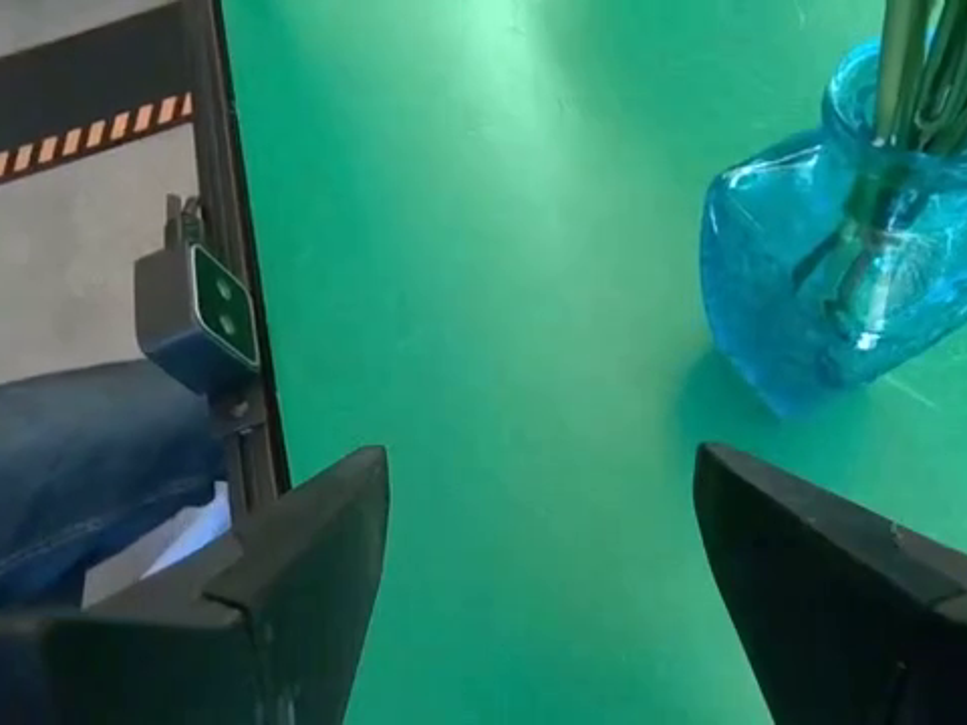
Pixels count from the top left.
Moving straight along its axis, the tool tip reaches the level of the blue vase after seven centimetres.
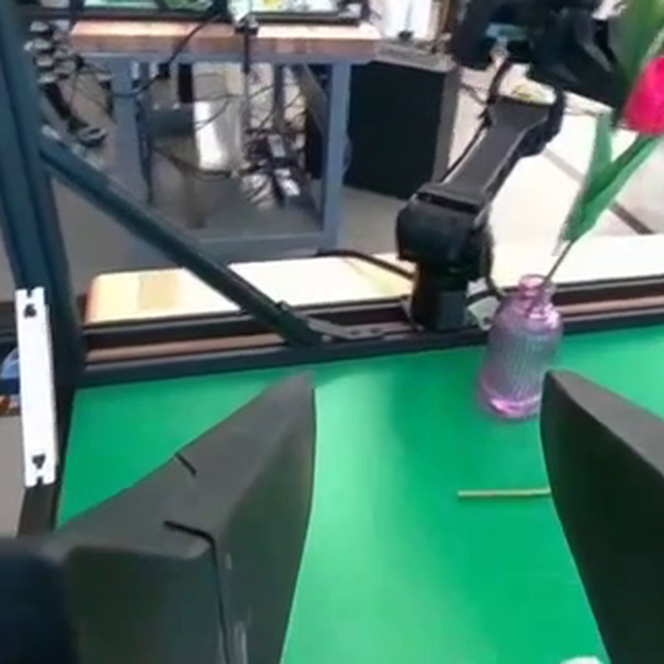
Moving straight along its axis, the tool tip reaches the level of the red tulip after thirty-nine centimetres.
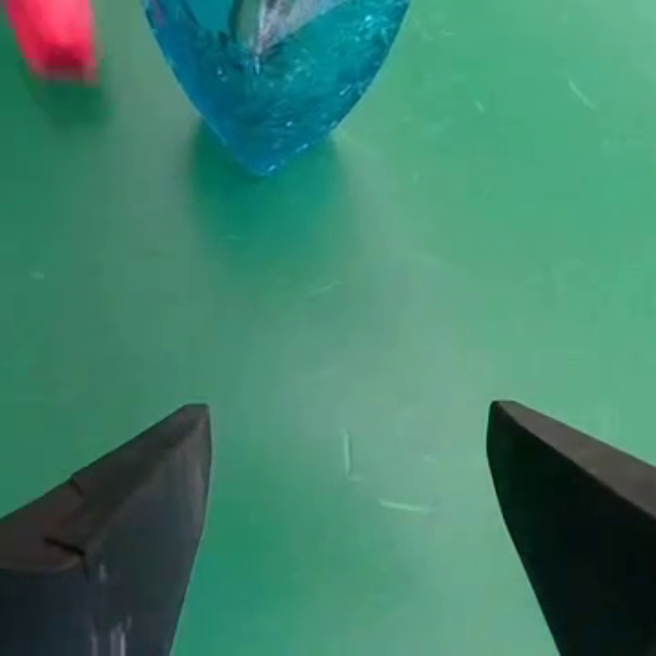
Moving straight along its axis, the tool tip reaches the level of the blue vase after nine centimetres.
